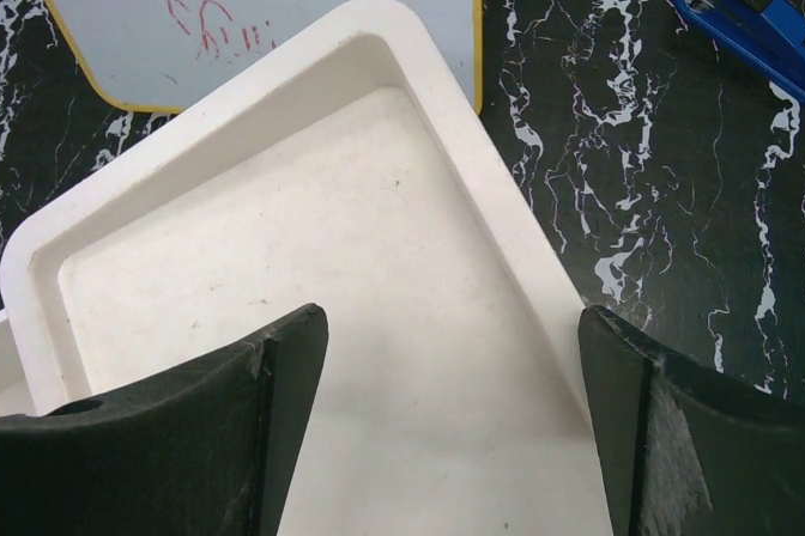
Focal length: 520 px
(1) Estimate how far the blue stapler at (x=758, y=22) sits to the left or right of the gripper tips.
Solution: Right: 239 millimetres.
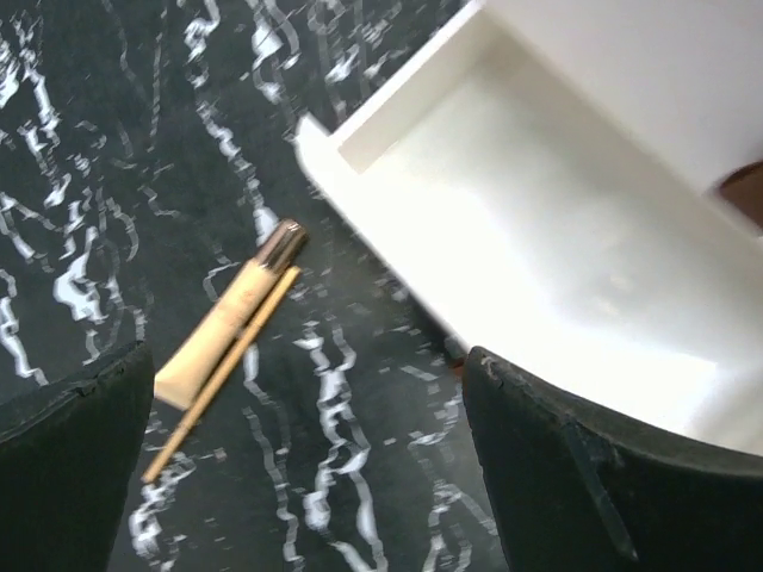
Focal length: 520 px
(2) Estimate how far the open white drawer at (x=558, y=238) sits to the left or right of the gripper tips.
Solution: Right: 131 millimetres.
